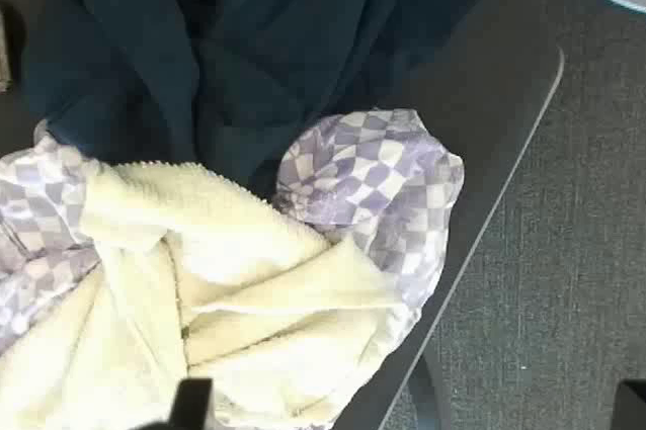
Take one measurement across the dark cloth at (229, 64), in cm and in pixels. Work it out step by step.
Actual span ≈ 23.6 cm
Edges: (21, 64), (418, 64)
Span in the image = 418 - 21 = 397 px
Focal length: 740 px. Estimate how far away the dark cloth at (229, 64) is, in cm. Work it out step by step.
Distance = focal length × actual span / span in the image = 740 × 23.6 / 397 = 44.0 cm
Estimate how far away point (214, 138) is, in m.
0.41
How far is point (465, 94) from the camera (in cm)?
48.8
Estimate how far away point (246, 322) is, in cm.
48.5
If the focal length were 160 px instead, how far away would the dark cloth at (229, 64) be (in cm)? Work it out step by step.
Distance = focal length × actual span / span in the image = 160 × 23.6 / 397 = 9.5 cm
